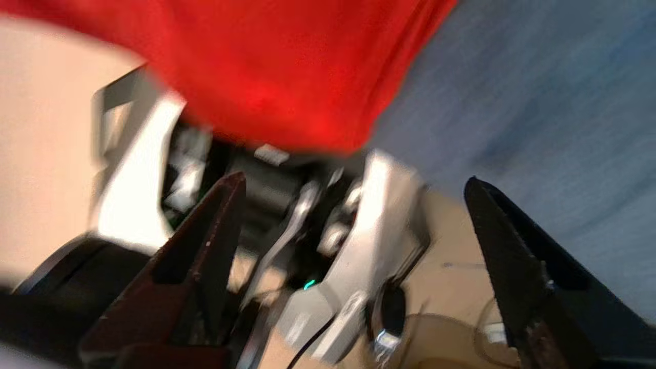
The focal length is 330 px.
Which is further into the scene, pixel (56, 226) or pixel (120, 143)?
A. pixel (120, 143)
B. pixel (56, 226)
B
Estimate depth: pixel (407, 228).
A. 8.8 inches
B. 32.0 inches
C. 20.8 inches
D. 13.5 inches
C
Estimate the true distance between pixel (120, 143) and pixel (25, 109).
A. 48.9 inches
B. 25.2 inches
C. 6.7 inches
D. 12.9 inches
B
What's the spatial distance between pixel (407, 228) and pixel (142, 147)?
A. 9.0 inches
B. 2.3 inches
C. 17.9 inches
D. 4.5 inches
C
